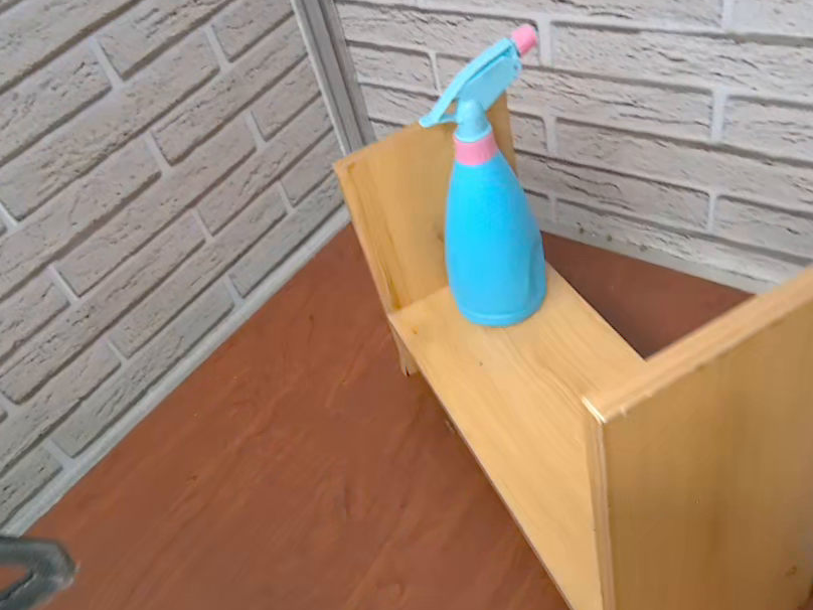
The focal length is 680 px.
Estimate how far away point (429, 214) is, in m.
0.573
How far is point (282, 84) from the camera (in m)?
0.807
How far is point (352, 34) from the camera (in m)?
0.812
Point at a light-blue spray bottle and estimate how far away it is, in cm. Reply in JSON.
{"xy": [498, 274], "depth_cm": 55.2}
